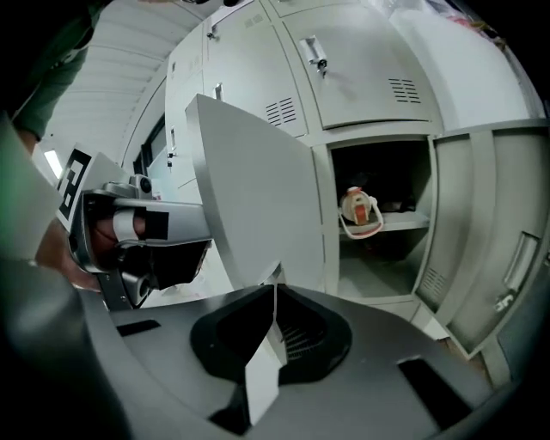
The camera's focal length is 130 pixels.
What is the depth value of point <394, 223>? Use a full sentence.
From where the picture was taken, point <394, 223> is about 27.5 centimetres away.
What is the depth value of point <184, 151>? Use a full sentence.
From where the picture was taken, point <184, 151> is about 40.4 centimetres away.
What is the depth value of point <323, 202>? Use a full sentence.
From where the picture was taken, point <323, 202> is about 28.3 centimetres away.
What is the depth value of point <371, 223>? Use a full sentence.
From where the picture was taken, point <371, 223> is about 30.5 centimetres away.
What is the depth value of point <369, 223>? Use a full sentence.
From where the picture was taken, point <369, 223> is about 31.5 centimetres away.
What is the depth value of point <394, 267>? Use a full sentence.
From where the picture was taken, point <394, 267> is about 39.4 centimetres away.
